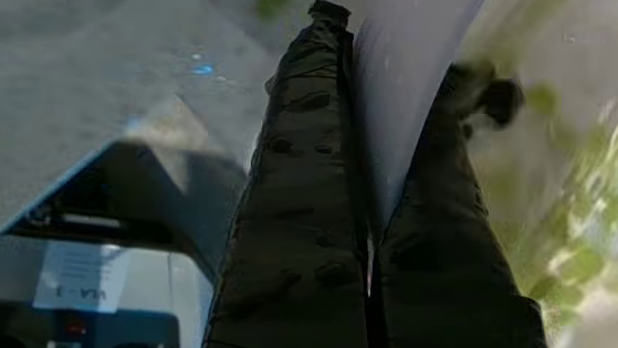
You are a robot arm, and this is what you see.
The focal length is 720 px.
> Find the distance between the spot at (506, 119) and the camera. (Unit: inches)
approx. 6.3 inches
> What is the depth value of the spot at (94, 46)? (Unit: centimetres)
approx. 18.1 centimetres
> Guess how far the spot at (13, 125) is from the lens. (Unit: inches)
approx. 7.2 inches
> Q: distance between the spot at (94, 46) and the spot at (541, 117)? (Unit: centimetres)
approx. 11.0 centimetres
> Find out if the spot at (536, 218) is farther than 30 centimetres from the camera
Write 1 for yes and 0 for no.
0
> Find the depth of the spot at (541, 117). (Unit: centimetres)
approx. 16.2 centimetres
